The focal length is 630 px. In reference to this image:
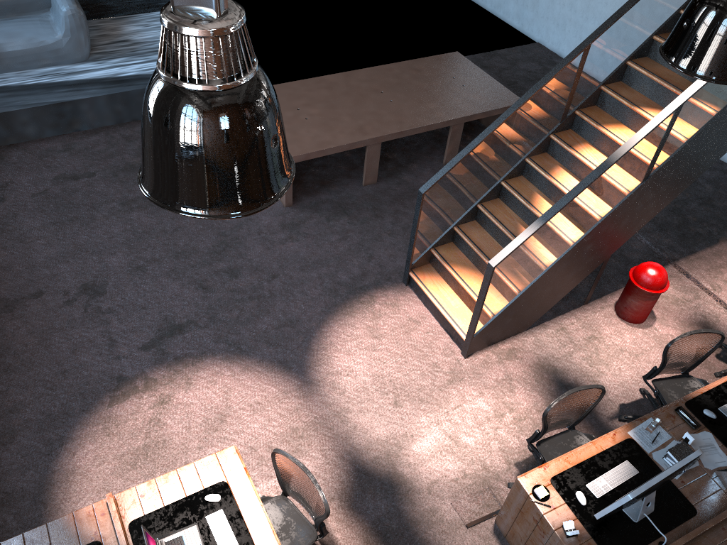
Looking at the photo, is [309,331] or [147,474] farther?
[309,331]

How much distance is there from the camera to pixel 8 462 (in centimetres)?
517

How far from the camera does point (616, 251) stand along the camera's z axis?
7.73 metres

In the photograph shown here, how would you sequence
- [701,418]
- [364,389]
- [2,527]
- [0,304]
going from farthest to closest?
[0,304] > [364,389] > [701,418] > [2,527]

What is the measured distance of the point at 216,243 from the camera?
286 inches

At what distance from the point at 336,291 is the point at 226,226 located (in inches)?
65.0

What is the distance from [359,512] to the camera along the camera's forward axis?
201 inches

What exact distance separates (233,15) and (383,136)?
6465 mm

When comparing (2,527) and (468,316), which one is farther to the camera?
(468,316)

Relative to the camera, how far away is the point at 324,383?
19.6 feet

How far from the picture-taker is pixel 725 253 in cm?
786

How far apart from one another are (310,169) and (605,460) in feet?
17.3

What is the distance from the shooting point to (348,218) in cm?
776

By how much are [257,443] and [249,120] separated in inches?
171

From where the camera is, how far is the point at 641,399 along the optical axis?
20.1 ft

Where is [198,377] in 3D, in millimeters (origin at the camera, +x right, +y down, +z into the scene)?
(-1552, 985, 5920)

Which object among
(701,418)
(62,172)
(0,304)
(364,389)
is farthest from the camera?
(62,172)

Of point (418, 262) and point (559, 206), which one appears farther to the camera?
point (418, 262)

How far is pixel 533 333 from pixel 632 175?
6.27ft

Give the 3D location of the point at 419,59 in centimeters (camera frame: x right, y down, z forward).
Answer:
(85, -320, 944)

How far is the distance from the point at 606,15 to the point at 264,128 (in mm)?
10600

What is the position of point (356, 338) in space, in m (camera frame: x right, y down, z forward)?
(-0.08, 0.67, 6.40)

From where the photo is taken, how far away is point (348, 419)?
5716 mm
